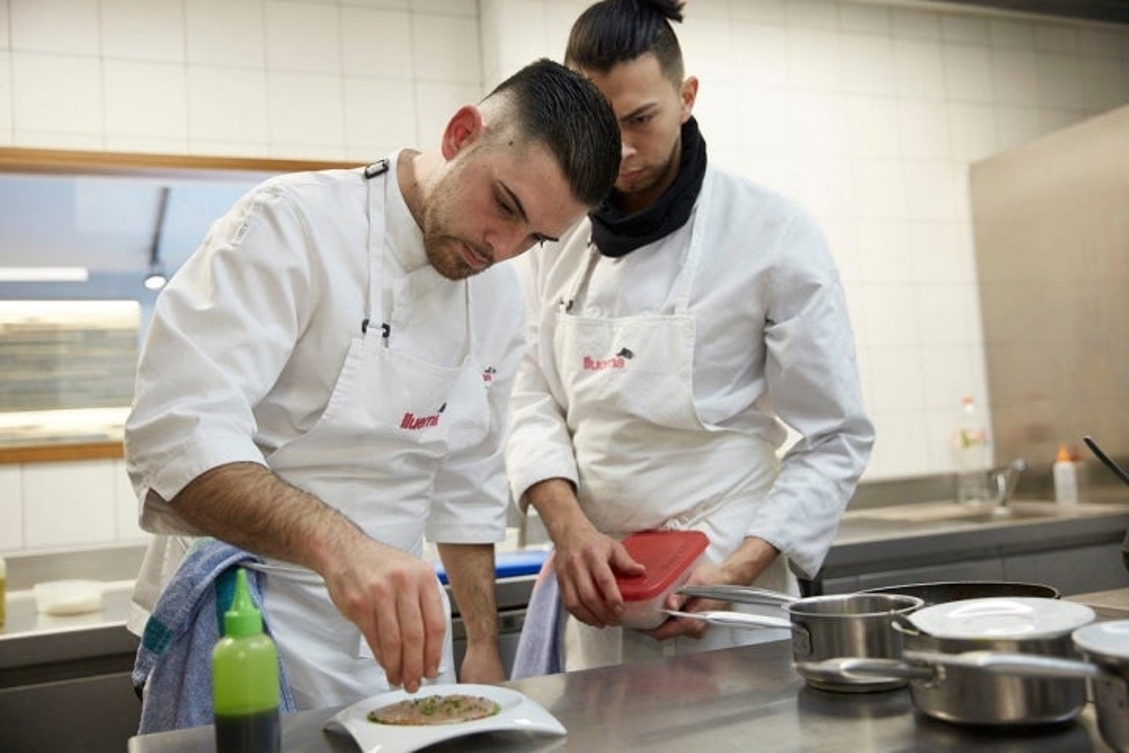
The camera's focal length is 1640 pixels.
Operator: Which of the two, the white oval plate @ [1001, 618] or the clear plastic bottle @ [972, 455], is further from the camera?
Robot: The clear plastic bottle is the farther one.
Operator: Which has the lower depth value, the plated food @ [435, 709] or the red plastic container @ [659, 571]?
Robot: The plated food sits closer.
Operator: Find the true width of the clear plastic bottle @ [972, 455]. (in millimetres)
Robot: About 80 mm across.
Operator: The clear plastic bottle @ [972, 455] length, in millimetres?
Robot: Somewhere around 264 mm.
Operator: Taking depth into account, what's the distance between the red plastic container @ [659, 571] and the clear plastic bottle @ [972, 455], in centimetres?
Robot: Close to 212.9 cm.
